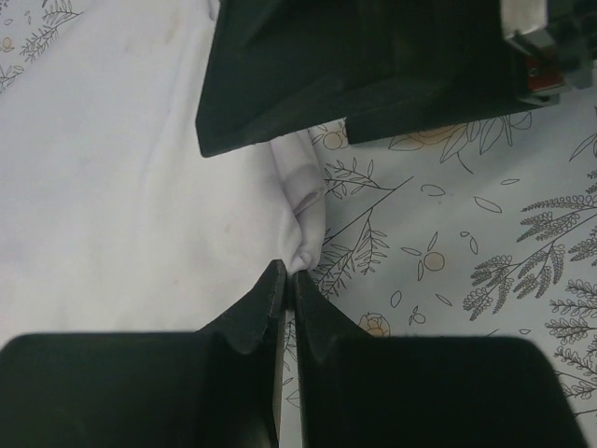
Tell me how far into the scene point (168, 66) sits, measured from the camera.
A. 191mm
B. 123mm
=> A
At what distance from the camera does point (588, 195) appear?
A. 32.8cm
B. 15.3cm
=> B
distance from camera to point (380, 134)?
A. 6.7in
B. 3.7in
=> A
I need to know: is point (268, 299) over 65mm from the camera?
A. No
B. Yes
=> B
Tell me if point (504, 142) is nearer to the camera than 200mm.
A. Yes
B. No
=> A
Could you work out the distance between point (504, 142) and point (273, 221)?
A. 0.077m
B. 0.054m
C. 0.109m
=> C
